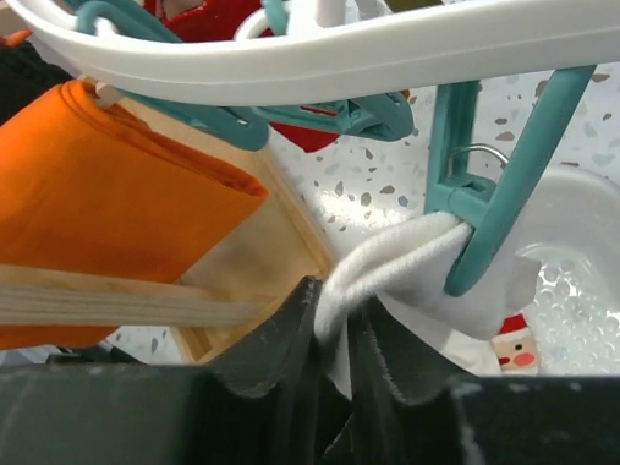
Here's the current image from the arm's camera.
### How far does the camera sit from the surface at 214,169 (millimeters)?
427

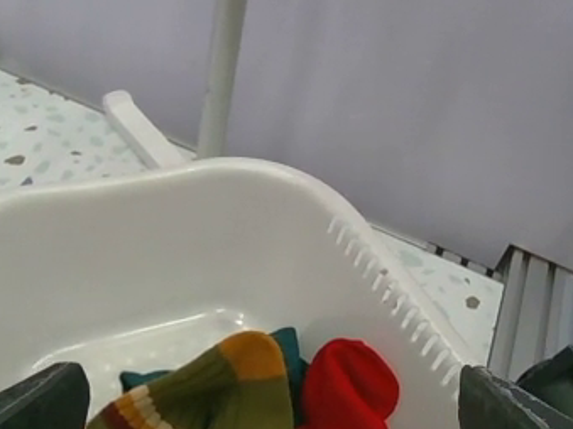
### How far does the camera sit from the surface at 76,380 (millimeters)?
140

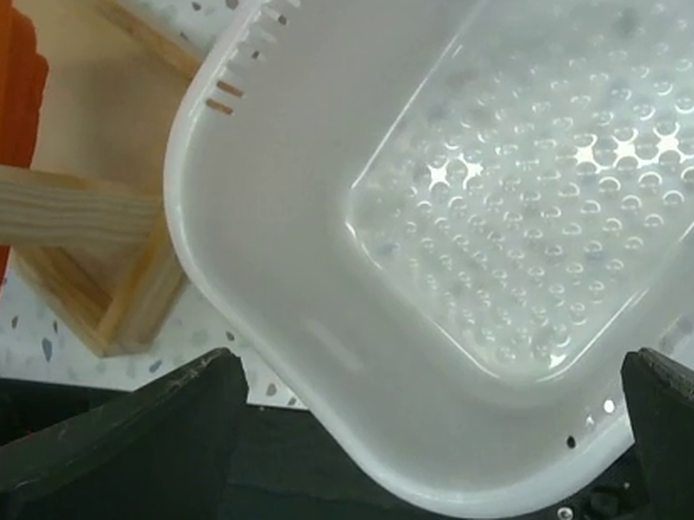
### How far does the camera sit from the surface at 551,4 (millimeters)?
428

